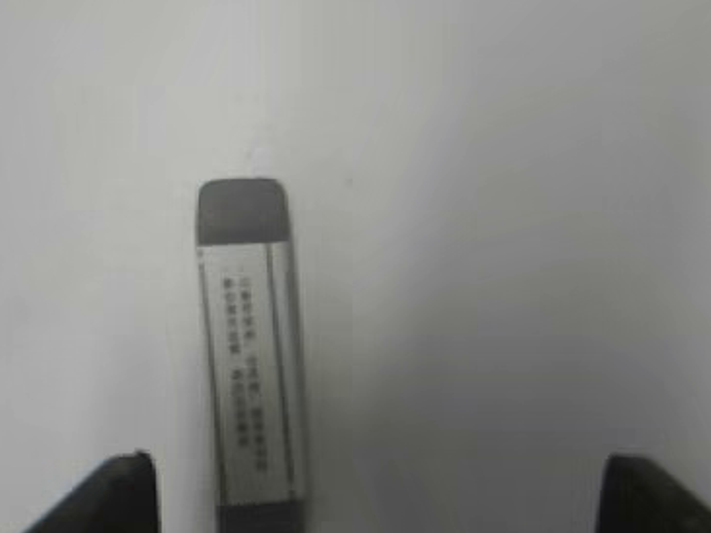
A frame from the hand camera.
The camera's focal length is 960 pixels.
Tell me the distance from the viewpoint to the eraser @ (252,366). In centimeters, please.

approximately 16.6 centimeters

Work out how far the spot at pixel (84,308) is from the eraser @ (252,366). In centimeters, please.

approximately 3.5 centimeters

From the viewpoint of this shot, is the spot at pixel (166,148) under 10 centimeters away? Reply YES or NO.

NO

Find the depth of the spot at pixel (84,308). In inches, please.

approximately 6.9 inches

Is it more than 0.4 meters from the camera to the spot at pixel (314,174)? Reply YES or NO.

NO

